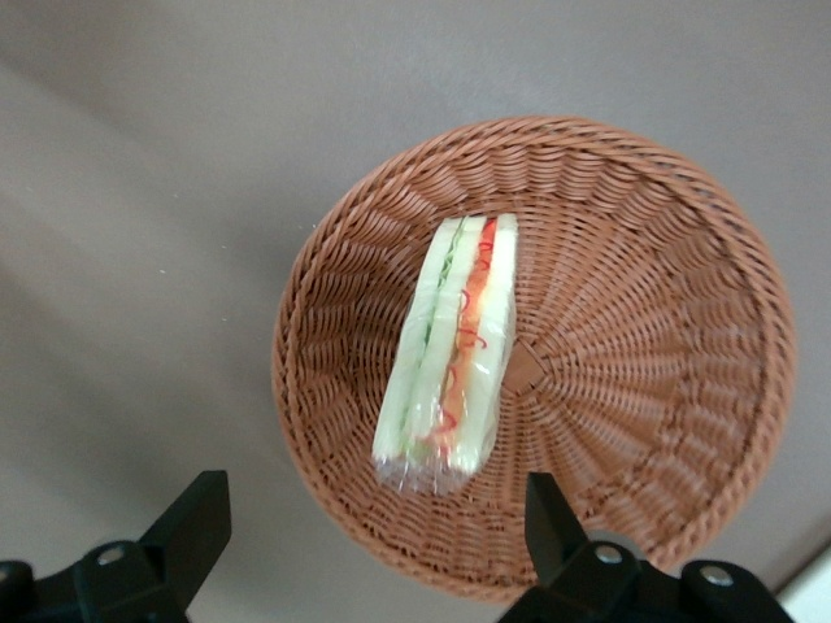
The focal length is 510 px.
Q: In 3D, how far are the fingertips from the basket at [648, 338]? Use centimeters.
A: 22.2 centimeters.
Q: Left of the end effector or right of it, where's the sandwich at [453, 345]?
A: Right.
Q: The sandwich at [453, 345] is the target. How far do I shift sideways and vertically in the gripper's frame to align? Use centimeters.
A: Right by 2.9 centimeters and up by 2.5 centimeters.
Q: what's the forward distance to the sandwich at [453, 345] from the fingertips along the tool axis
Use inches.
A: 3.4 inches.
